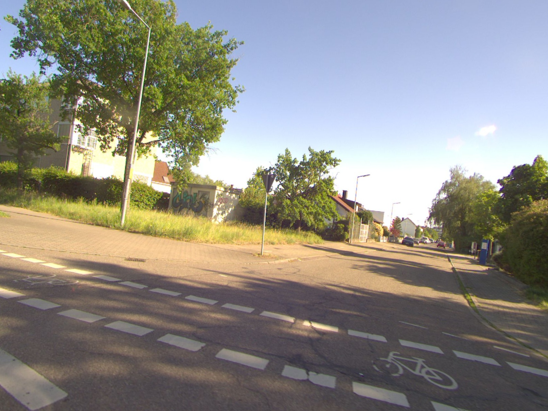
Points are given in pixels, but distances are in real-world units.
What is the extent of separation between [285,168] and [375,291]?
1768cm

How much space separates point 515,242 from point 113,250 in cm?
1462

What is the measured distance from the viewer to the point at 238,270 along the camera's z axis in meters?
9.23

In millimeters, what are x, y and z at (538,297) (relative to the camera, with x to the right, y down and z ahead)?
(8166, 2726, 10376)

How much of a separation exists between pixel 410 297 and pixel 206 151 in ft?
51.7

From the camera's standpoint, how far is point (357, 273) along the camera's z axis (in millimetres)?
11937

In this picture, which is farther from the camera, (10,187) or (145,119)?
(10,187)

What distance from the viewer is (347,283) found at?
9408mm

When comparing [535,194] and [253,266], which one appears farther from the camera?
[535,194]

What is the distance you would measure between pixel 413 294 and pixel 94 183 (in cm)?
2323

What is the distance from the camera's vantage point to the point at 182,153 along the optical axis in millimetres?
23043

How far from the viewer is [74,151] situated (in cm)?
3674

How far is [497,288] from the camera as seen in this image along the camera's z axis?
41.7ft

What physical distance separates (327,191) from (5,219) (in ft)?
61.4

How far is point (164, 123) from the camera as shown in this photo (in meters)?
18.3

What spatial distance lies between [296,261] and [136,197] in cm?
1649

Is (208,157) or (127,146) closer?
(127,146)

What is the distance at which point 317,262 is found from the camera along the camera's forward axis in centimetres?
1381

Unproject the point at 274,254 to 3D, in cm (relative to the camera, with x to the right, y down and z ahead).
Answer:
(1, 190, 1337)

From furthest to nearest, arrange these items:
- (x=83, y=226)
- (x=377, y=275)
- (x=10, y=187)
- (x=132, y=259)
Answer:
(x=10, y=187), (x=83, y=226), (x=377, y=275), (x=132, y=259)

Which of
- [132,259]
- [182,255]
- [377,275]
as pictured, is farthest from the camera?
[377,275]

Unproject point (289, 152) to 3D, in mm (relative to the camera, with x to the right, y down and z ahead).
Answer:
(1291, -4150, 27861)

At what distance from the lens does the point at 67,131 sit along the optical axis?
3704 cm
